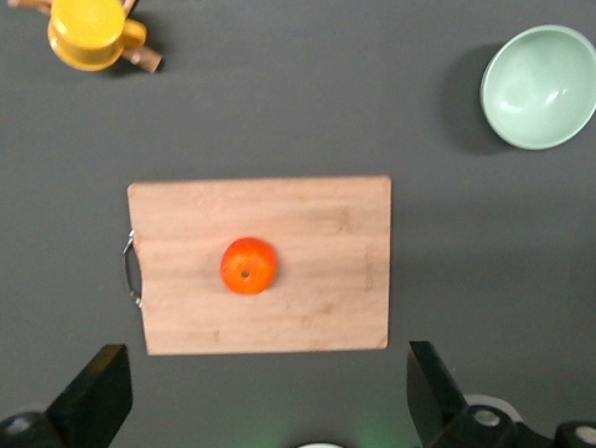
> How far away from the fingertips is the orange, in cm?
around 40.6 centimetres
